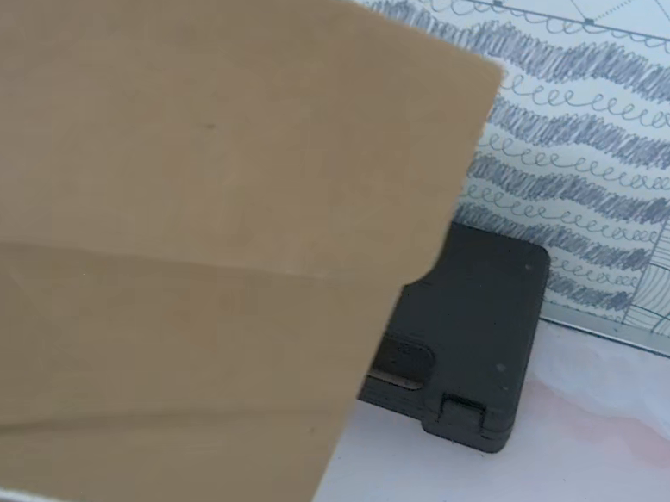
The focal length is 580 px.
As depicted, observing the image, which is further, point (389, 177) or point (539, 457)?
point (539, 457)

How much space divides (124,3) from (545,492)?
44.9cm

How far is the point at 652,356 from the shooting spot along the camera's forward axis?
1.652 ft

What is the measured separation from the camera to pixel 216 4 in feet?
0.295

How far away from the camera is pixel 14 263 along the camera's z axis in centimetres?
10.3

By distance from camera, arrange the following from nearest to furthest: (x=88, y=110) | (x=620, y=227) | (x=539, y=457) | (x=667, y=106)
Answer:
(x=88, y=110), (x=667, y=106), (x=539, y=457), (x=620, y=227)

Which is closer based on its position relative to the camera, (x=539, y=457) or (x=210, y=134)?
(x=210, y=134)

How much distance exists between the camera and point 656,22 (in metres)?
0.378

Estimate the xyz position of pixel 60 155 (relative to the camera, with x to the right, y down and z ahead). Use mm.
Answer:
(-40, -13, 95)

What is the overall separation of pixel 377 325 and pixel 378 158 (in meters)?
0.035

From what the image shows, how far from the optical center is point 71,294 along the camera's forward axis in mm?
108

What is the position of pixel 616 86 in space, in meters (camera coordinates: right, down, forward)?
(0.216, -0.117, 0.416)

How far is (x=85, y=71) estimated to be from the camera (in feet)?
0.297

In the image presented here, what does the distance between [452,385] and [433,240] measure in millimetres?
342

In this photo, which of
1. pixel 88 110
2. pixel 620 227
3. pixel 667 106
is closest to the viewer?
pixel 88 110

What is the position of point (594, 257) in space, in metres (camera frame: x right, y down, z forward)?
(0.248, 0.005, 0.517)

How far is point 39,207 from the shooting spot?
9.8 centimetres

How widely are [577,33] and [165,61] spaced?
15.59 inches

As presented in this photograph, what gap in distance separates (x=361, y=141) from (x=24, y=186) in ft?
0.170

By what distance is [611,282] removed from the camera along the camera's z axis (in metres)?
0.526

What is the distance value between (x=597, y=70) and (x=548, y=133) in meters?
0.063

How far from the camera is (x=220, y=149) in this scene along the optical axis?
9.9 centimetres

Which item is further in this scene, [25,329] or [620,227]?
[620,227]
